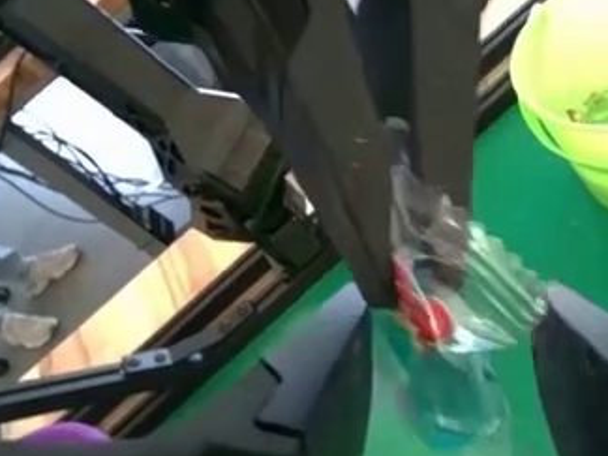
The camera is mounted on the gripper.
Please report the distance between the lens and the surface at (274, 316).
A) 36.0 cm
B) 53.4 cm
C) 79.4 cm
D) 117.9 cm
B
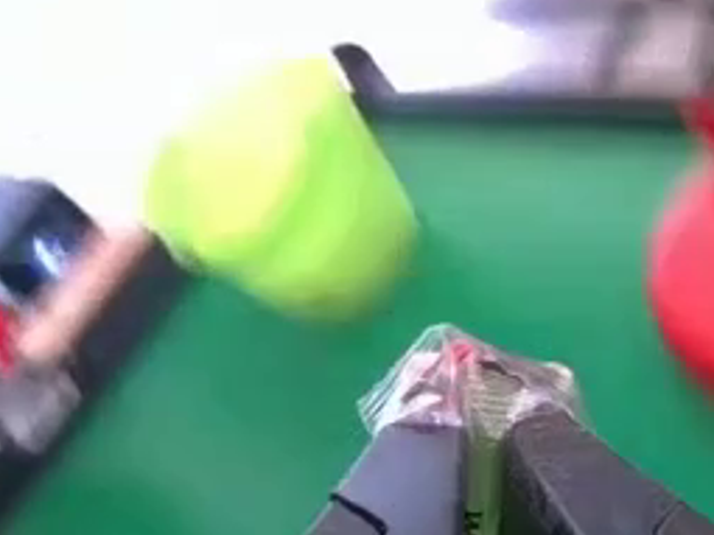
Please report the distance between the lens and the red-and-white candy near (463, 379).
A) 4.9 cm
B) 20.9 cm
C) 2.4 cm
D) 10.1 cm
D
